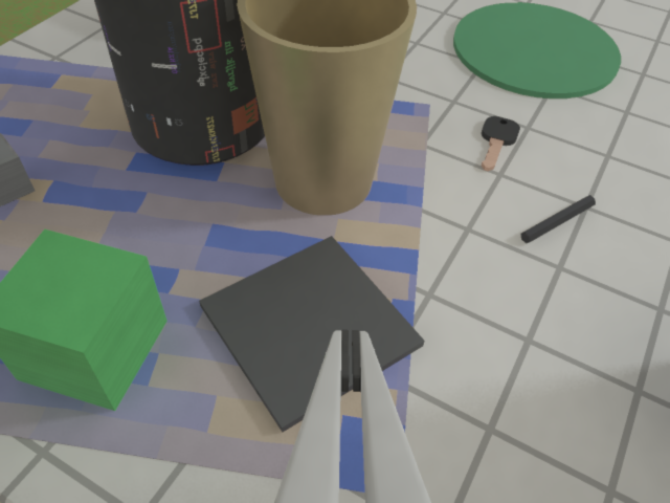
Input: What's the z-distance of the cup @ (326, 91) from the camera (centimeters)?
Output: 22.6 cm
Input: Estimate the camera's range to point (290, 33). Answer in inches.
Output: 10.5 in
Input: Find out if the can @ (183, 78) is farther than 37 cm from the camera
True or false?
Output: false
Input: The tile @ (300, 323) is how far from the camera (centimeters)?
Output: 24.4 cm
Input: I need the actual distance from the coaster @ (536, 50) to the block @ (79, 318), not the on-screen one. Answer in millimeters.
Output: 310 mm
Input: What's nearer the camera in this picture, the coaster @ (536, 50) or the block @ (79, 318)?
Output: the block
